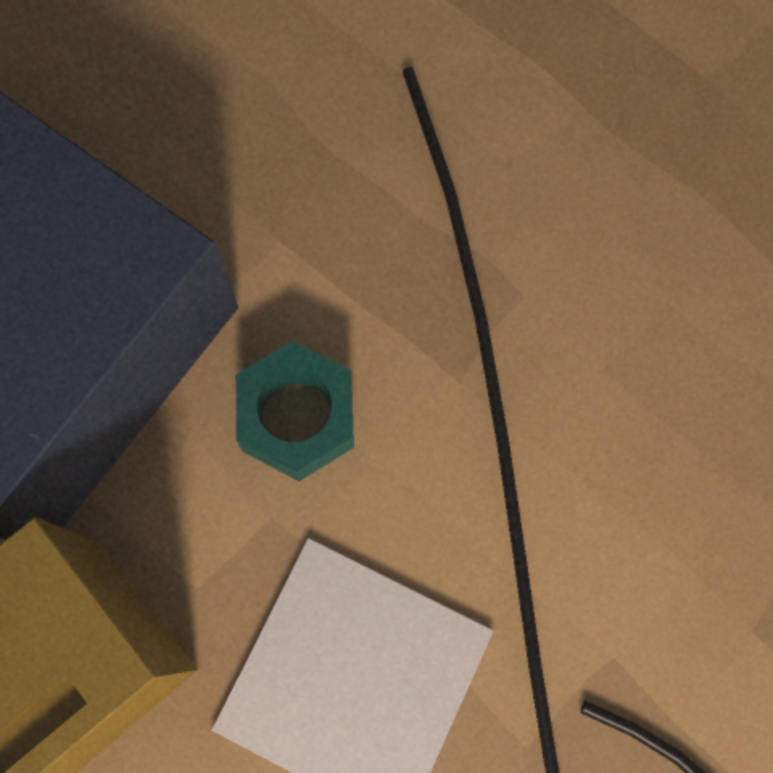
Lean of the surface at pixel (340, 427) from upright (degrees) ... 90
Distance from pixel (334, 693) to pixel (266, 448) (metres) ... 0.082
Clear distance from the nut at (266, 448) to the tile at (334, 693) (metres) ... 0.020
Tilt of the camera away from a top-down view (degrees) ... 14
